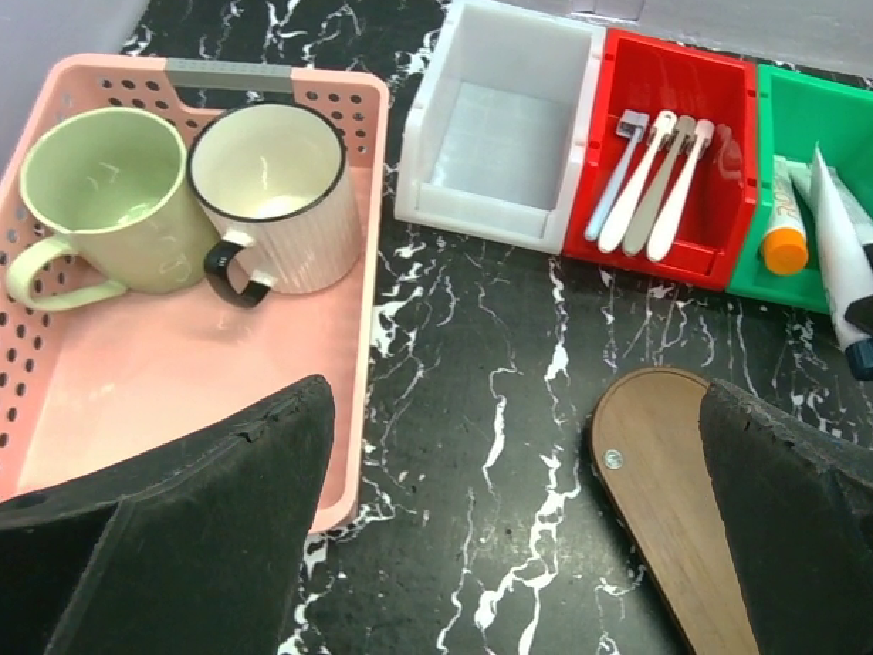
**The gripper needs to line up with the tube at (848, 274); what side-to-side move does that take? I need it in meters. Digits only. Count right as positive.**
0.212

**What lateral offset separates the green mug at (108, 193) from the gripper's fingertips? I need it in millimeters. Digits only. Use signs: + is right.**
-261

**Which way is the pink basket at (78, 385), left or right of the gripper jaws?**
left

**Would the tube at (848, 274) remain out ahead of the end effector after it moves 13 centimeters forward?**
yes

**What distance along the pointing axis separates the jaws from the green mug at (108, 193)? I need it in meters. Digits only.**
0.224

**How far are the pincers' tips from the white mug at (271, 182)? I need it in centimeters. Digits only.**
30.4

